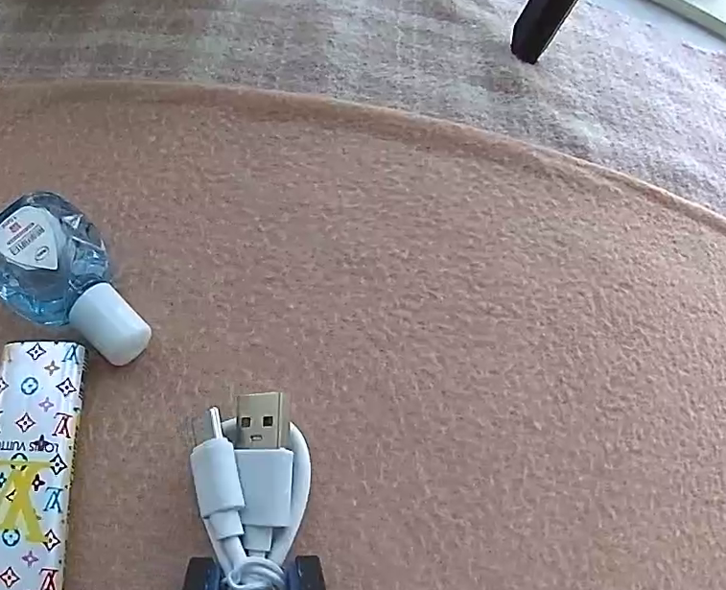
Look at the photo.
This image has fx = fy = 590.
Q: How far off is the patterned lighter at (23, 506) from the pink blanket at (537, 428)?
A: 4.9 inches.
Q: What's the z-distance of the pink blanket at (537, 428) from the camera?
A: 5.7 inches.
Q: Let me check the distance from point (689, 530) to point (312, 581).
A: 4.4 inches.
